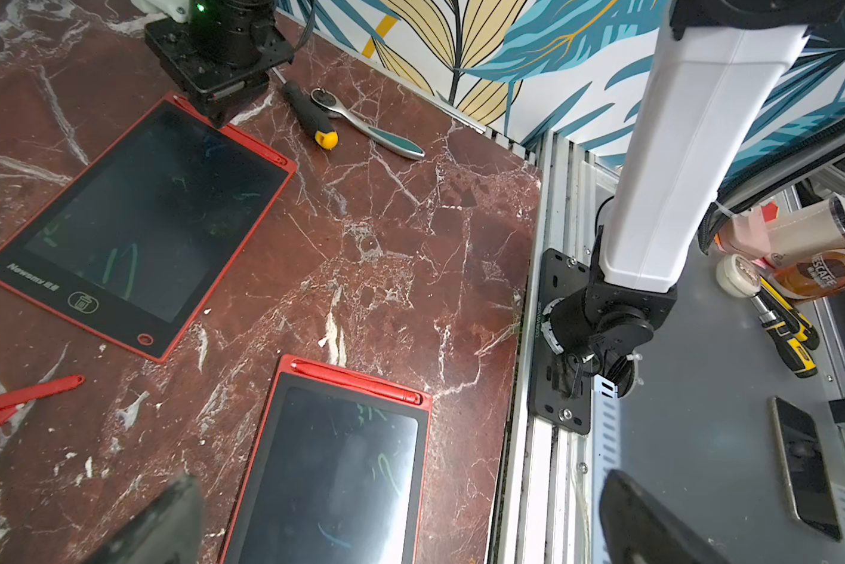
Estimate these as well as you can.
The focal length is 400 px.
Prompt: How far in the gripper's pointing direction does the ratchet at (376, 134) lie beyond the fingertips? Tell me briefly.
Response: 43.5 centimetres.

Prompt: gripper to the screwdriver at (310, 115): go left or go right? Tell me briefly.
Response: That's left.

Prompt: From the end effector's own viewpoint, up or down to point at the screwdriver at (310, 115)? Tell me briefly.
Response: Move the hand up.

Prompt: How far does the hand have to reach forward to get level with the screwdriver at (310, 115)? Tell me briefly.
Response: 40.3 centimetres in the pointing direction.

Prompt: To get my fingers lined up with the ratchet at (376, 134), which way and how far do I move sideways? Tell me briefly.
Response: 2.9 centimetres left, roughly.

